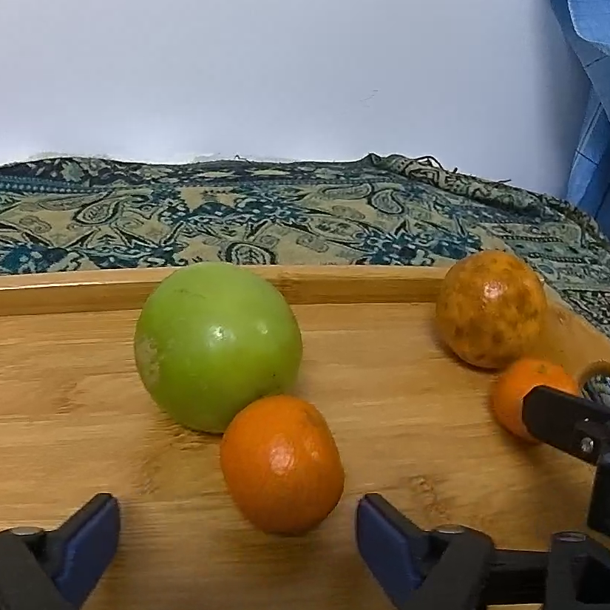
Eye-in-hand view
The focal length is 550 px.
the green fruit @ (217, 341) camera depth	0.18 m
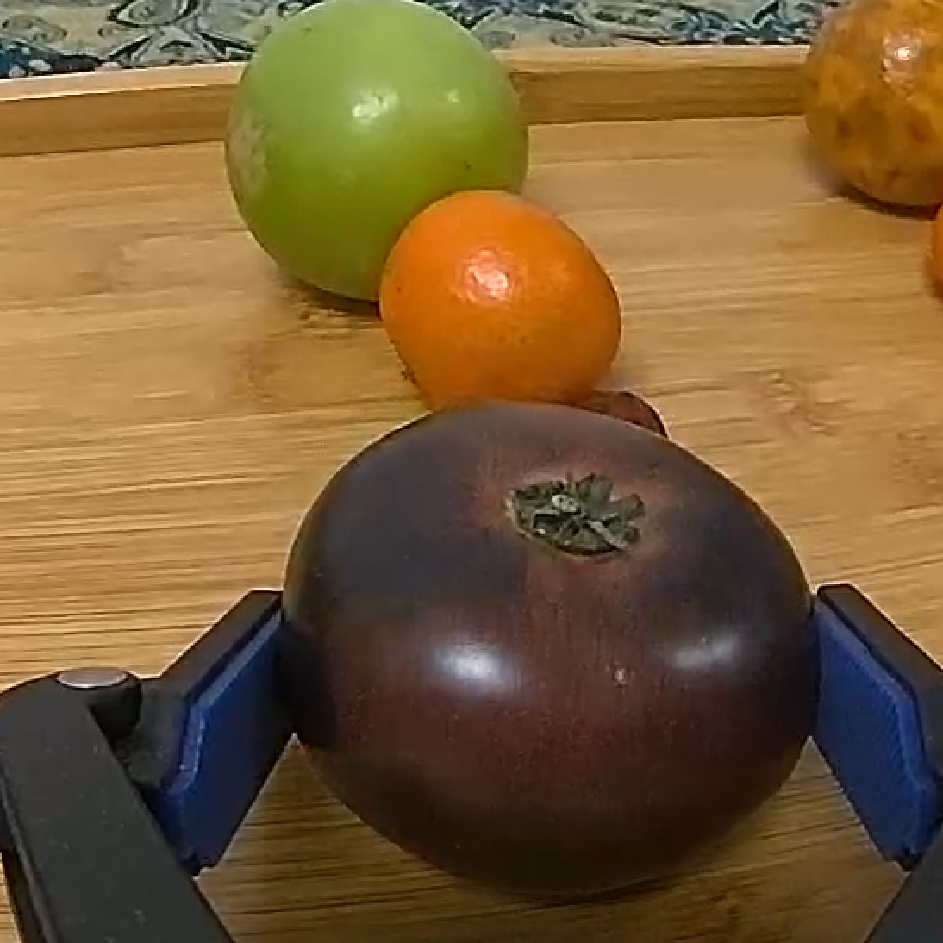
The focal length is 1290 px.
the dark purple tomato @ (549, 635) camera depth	0.13 m
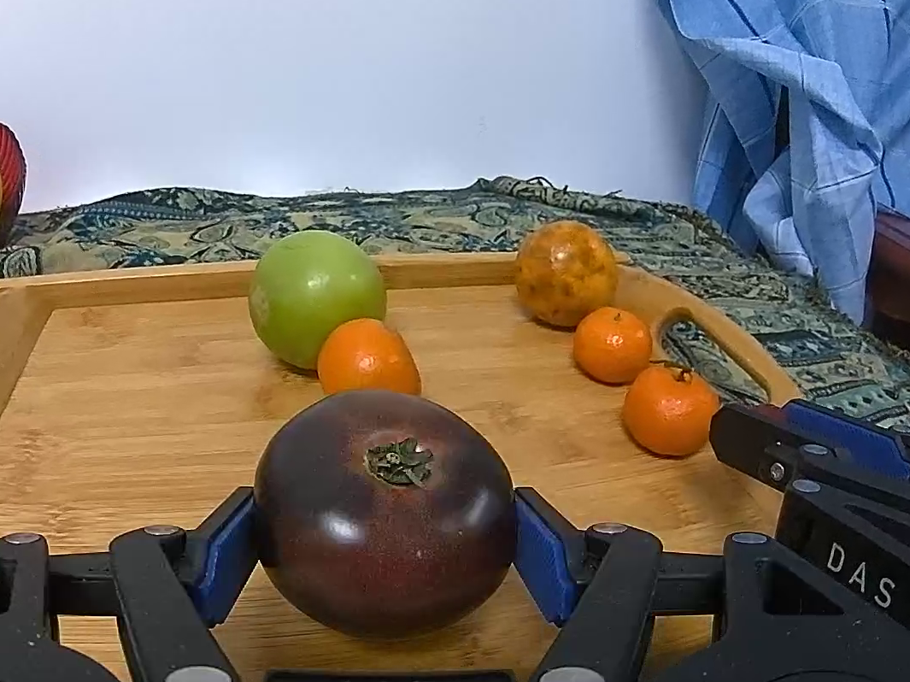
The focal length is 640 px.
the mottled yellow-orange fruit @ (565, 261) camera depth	0.30 m
